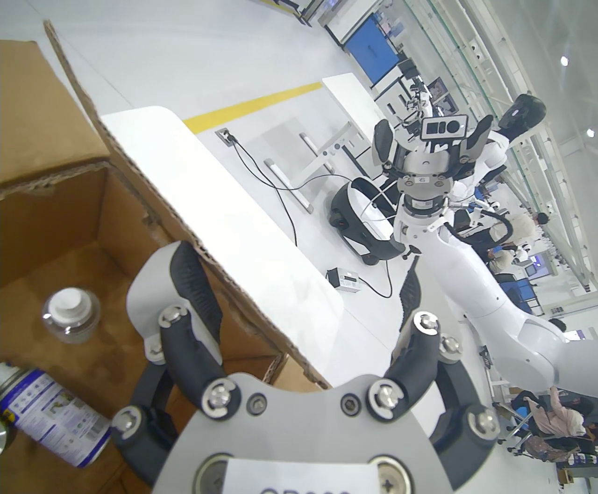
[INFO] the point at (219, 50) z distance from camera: 1855 millimetres
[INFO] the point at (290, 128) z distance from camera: 2093 millimetres
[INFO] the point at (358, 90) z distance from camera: 1545 millimetres
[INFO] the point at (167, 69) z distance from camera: 1349 millimetres
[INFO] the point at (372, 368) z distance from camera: 1527 millimetres
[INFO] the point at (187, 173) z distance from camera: 403 millimetres
